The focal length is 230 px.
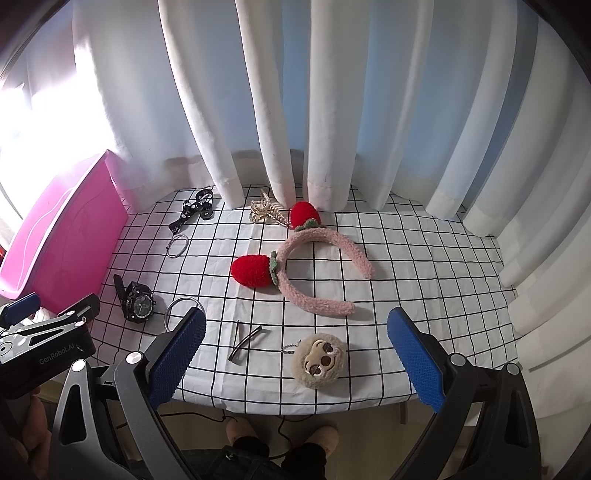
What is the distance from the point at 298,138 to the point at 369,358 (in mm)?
410

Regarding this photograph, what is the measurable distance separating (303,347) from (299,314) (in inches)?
2.68

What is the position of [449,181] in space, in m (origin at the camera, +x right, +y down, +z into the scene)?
(0.310, -0.142, 0.367)

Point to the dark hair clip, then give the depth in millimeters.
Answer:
(246, 342), 298 millimeters

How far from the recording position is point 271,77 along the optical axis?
0.798 feet

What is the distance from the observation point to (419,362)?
0.074 m

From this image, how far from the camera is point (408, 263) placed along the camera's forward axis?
0.376m

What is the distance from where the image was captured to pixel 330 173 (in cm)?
36.4

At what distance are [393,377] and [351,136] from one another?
0.366 meters

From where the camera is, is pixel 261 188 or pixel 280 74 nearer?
pixel 280 74

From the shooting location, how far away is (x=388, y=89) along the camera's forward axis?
26.4cm

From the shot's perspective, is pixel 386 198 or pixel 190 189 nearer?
pixel 386 198

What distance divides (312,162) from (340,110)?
0.347 feet

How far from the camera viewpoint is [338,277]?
0.362 meters

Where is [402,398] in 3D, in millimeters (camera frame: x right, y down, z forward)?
(149, 207, 245)

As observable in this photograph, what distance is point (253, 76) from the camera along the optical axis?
23.7 cm

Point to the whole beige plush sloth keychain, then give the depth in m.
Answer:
(320,360), 0.249 m

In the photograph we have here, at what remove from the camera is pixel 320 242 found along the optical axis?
1.321 feet

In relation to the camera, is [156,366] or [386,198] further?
[386,198]
